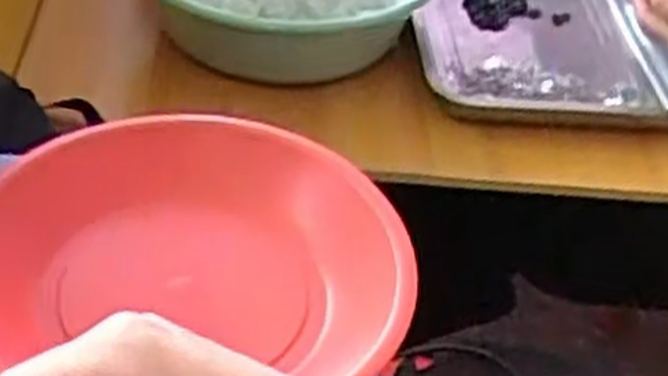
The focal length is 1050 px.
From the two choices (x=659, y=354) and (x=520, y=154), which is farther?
(x=659, y=354)

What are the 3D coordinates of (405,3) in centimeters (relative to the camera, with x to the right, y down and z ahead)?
(6.6, -17.0, 96.7)

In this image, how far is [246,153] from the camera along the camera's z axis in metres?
0.535

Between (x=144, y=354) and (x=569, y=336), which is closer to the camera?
(x=144, y=354)

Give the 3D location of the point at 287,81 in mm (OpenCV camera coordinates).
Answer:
(-44, -100, 986)

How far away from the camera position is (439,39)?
3.510ft

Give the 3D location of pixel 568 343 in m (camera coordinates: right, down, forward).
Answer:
(0.328, 0.217, 1.504)

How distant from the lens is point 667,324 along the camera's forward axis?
1.501 meters

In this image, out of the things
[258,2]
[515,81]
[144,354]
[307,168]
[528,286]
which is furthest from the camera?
[528,286]

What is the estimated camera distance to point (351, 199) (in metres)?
0.521

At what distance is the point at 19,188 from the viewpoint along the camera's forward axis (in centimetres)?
46.9

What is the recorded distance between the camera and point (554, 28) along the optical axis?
1173 mm

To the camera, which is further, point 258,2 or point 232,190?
point 258,2

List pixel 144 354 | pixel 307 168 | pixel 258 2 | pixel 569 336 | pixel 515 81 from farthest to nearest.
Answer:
pixel 569 336 → pixel 515 81 → pixel 258 2 → pixel 307 168 → pixel 144 354

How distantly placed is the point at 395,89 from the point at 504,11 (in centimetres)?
22.8

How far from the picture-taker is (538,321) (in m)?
1.460

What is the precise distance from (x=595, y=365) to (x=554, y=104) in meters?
0.632

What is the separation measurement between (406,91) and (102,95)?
0.417 meters

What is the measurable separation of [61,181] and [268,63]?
1.605ft

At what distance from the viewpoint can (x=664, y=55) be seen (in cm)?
101.1

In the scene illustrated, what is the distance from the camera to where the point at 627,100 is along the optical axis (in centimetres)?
104.0

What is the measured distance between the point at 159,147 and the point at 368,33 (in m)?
0.471

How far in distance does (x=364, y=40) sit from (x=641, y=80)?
0.291 meters
